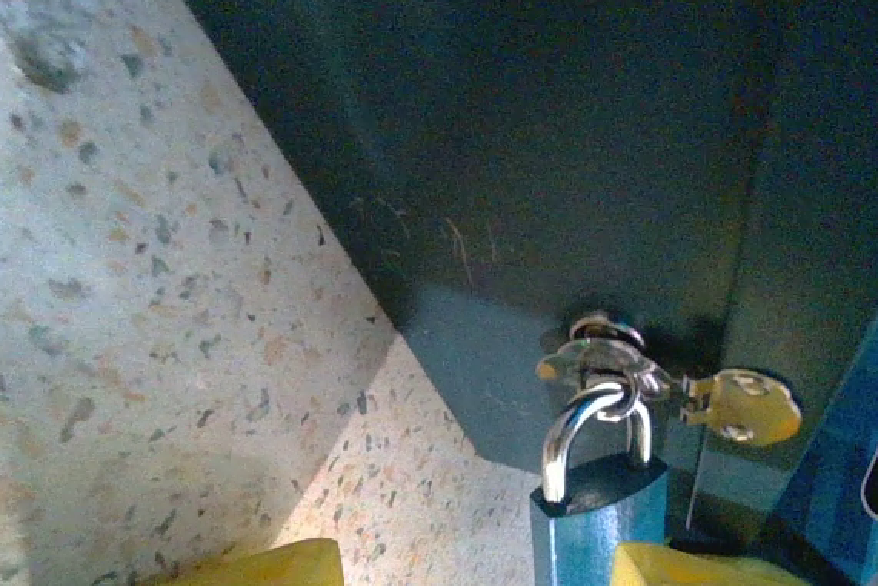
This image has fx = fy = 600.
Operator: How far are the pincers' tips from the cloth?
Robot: Cloth not visible.
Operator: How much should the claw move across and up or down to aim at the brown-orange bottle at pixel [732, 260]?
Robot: Brown-orange bottle not found.
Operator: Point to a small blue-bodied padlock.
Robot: [598, 514]
